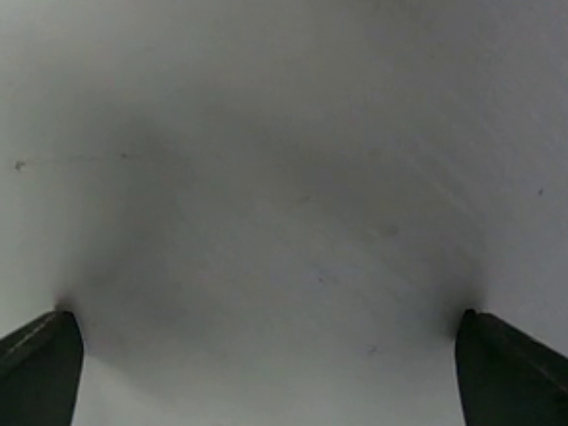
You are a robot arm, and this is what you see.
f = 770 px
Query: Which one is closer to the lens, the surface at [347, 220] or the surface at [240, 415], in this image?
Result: surface at [347, 220]
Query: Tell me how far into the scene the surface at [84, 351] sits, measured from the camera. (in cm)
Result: 15.2
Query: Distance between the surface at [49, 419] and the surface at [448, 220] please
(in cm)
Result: 7.6
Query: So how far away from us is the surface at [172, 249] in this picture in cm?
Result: 13.7
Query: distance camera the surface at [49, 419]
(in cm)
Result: 12.9
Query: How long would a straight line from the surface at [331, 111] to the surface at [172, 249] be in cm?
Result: 3.9
